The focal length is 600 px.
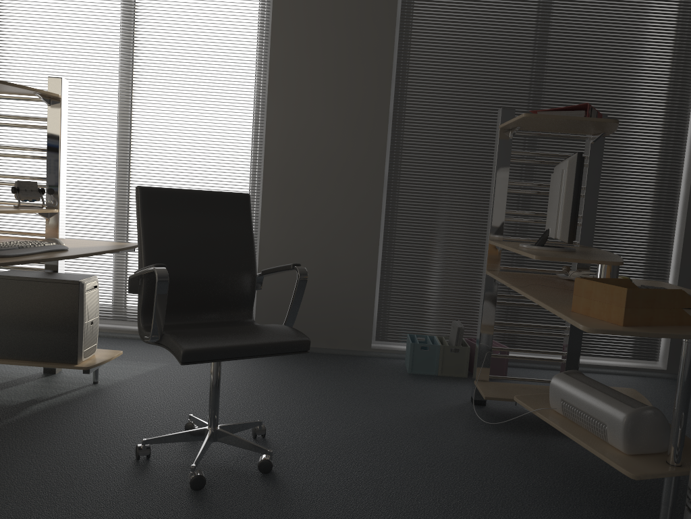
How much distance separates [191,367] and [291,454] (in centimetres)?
128

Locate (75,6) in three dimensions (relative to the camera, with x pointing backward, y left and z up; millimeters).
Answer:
(-4040, 1825, 1706)

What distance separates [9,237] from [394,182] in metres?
2.29

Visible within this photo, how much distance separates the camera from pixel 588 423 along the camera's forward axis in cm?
214

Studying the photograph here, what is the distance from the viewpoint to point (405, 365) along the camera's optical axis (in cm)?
388

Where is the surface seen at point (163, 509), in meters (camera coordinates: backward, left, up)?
(-1.97, 0.60, -0.82)

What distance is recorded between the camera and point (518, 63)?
392cm

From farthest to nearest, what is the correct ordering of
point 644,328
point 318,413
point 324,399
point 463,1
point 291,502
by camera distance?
1. point 463,1
2. point 324,399
3. point 318,413
4. point 291,502
5. point 644,328

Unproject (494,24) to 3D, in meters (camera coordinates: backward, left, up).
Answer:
(-3.89, -0.97, 1.53)

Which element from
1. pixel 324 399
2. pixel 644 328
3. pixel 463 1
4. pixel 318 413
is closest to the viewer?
pixel 644 328

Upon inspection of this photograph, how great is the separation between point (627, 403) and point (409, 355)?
70.0 inches

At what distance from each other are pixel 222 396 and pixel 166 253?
101cm

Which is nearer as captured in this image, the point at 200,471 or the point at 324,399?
the point at 200,471

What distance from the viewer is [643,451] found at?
1.98 meters

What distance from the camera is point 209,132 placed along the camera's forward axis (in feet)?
13.5

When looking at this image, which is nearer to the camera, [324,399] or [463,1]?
[324,399]

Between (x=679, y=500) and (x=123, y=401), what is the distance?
8.04 feet

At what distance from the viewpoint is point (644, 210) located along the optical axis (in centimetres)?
401

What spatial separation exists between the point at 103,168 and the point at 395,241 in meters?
2.08

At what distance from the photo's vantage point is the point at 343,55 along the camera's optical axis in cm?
386

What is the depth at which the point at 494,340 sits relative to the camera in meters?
4.11

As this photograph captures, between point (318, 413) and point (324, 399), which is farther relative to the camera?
point (324, 399)

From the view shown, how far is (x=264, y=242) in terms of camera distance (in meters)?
4.00
